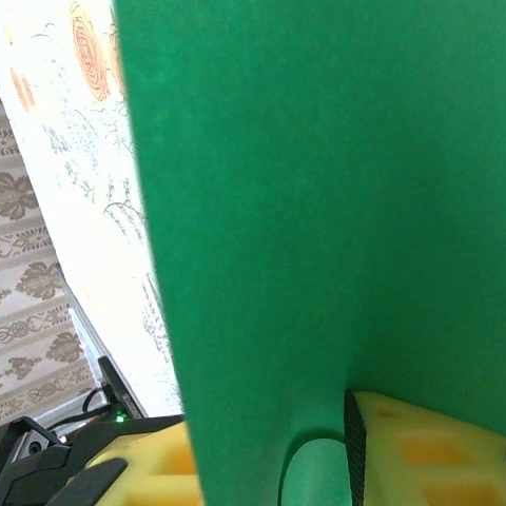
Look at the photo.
Q: Sideways move to line up with the green sheet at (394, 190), please. I need it in meters.
A: Right: 0.012 m.
Q: wrist view, how much up or down to line the jaws with the green sheet (meters)?
A: Up: 0.053 m.
